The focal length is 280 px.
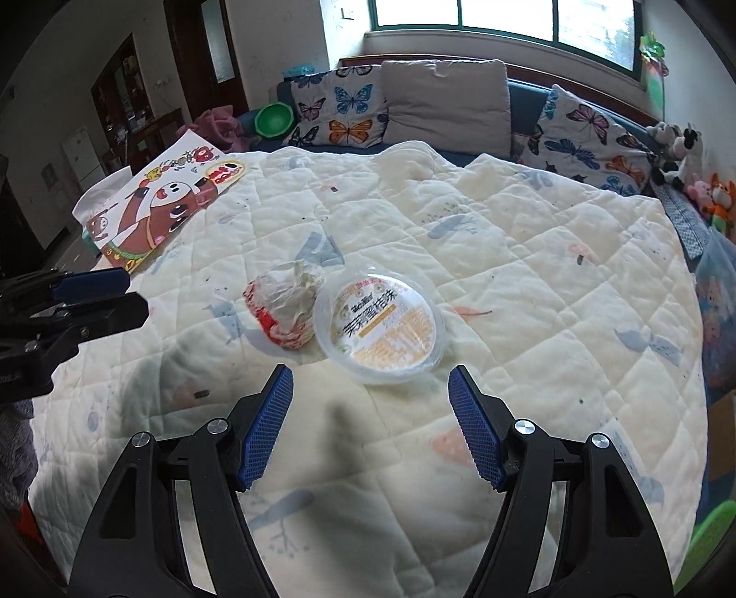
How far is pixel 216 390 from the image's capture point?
0.16 meters

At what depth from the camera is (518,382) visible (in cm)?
14.7

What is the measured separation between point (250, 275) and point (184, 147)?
351 millimetres

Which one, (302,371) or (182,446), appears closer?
(182,446)

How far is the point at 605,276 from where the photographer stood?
0.19 metres

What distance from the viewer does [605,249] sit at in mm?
205

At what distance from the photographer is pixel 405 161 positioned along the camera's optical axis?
0.31m

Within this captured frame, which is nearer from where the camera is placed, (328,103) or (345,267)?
(345,267)

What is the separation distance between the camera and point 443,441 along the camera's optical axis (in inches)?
5.19

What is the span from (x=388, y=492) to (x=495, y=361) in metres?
0.10

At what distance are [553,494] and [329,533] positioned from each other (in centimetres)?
11.9

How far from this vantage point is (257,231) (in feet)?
0.89

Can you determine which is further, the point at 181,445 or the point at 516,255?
the point at 516,255

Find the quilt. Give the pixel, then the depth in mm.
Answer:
(528, 257), 210 mm

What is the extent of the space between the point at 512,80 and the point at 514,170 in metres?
1.26

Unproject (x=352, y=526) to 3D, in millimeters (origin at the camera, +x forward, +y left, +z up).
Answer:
(106, 9, -114)

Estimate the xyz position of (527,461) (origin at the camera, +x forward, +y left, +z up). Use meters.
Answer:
(0.057, -0.042, -0.043)

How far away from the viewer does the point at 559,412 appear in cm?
13.0
